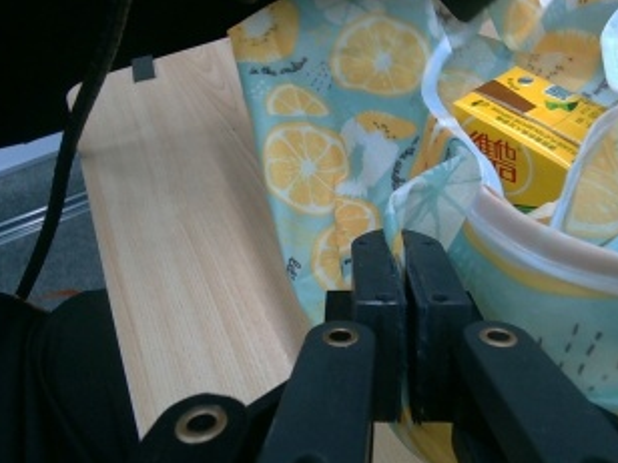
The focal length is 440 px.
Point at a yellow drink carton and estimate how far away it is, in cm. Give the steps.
Pixel: (524, 119)
Endpoints: (455, 100), (570, 161)
Apparent size = √((570 - 455)² + (161 - 100)²) = 130 px
Physical size ≈ 4.8 cm
Depth = focal length · physical size / apparent size = 440 · 4.8 / 130 = 16.2 cm
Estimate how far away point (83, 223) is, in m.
1.197
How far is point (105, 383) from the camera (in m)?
0.287
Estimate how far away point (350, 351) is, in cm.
6.7
